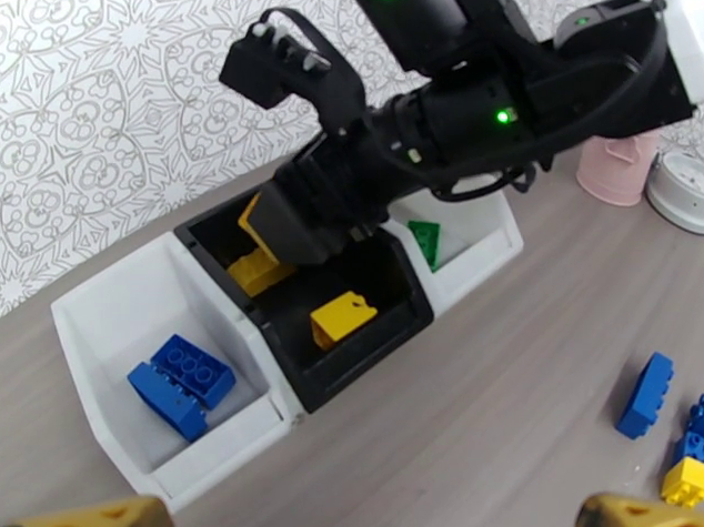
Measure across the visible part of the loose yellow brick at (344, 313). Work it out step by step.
True size: about 4.7 cm
Edges: (313, 335), (364, 300)
Apparent size = sqrt((364 - 313)^2 + (335 - 300)^2) = 62 px
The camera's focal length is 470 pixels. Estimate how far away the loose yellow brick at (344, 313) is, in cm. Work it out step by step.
Distance = focal length * true size / apparent size = 470 * 4.7 / 62 = 35.6 cm
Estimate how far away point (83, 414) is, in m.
0.323
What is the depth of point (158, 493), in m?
0.243
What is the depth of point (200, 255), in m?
0.328
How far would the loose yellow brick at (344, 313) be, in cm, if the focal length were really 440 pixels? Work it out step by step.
Distance = focal length * true size / apparent size = 440 * 4.7 / 62 = 33.4 cm
